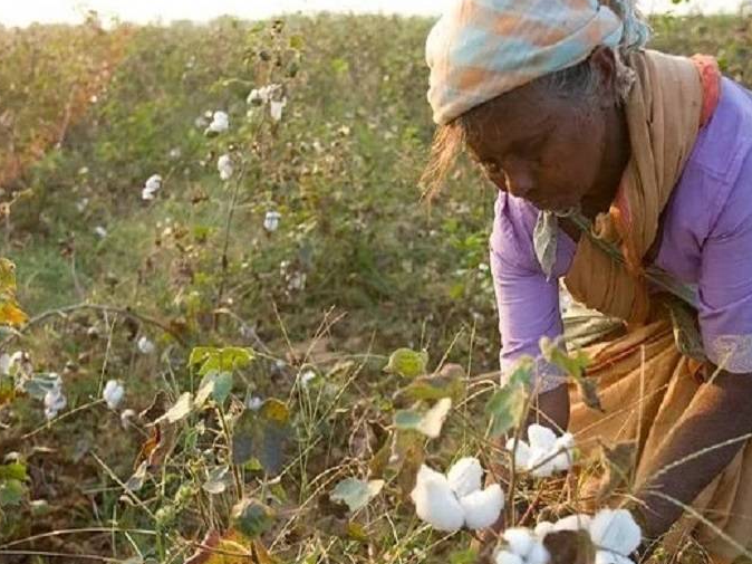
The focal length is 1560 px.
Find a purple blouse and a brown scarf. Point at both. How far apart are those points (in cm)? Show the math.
Purple blouse: pixel (693, 247), depth ≈ 169.6 cm
Brown scarf: pixel (645, 180), depth ≈ 162.1 cm
Gap in the image plane ≈ 9.3 cm
Depth gap = 169.6 - 162.1 = 7.5 cm
Straight-line distance = √(gap in the image plane² + depth gap²) = √(9.3² + 7.5²) = 11.9 cm
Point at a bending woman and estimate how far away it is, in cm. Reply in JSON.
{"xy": [653, 264], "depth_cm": 177.2}
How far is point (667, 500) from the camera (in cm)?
168.9
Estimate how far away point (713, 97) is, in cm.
165.1
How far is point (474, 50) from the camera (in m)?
1.481
